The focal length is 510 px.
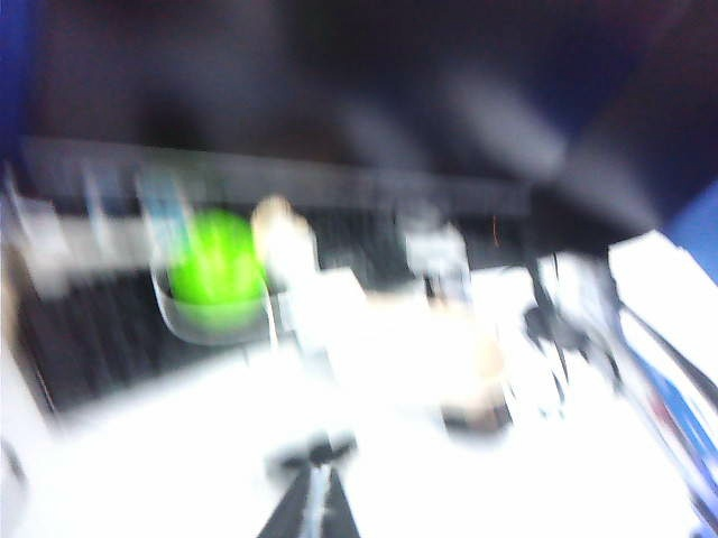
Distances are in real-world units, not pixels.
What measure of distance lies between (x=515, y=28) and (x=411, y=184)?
188 mm

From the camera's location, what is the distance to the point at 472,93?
0.52 meters

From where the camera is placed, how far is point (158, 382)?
1.441 ft

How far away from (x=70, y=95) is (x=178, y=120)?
7.3 centimetres

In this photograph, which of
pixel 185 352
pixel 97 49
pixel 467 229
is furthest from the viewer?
pixel 467 229

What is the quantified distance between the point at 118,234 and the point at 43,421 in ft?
0.65

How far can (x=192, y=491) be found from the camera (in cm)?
41.1

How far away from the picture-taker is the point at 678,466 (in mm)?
716

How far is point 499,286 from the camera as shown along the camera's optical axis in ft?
2.77

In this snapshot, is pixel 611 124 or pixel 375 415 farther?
pixel 611 124

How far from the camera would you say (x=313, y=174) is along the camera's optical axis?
0.50m

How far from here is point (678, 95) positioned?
2.192 feet

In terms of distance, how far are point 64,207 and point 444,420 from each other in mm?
420

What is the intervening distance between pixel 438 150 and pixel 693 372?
544 mm

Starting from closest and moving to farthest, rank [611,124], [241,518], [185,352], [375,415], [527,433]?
1. [241,518]
2. [185,352]
3. [375,415]
4. [527,433]
5. [611,124]

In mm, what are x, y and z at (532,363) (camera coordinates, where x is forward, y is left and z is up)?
(737, -236, -135)

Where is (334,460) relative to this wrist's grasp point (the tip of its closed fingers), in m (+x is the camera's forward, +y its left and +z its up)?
(0.393, 0.023, -0.144)

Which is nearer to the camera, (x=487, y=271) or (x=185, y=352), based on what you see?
(x=185, y=352)

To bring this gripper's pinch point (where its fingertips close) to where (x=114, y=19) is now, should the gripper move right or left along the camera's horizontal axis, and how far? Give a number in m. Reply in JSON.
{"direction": "left", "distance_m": 0.149}

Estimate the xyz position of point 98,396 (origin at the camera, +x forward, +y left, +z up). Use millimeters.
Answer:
(405, 214, -100)

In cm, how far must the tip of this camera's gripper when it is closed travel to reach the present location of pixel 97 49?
33.7

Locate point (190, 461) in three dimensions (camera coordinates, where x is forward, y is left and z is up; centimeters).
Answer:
(42.8, 14.9, -16.0)

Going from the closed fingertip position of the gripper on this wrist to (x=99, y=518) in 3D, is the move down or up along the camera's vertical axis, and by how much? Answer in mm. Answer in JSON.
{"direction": "down", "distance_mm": 142}

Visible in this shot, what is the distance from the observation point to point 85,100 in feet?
1.14

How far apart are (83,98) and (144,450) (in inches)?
10.77

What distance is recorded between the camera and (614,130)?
689mm
